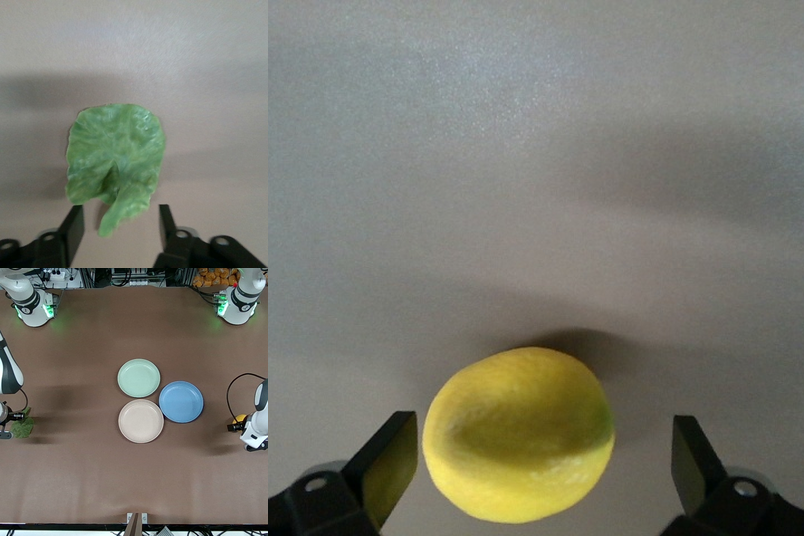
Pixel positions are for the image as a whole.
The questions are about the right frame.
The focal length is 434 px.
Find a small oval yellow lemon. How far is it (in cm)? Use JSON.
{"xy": [520, 433], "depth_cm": 14.5}
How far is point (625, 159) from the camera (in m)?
0.166
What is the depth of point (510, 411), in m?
0.148
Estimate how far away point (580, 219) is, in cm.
17.5
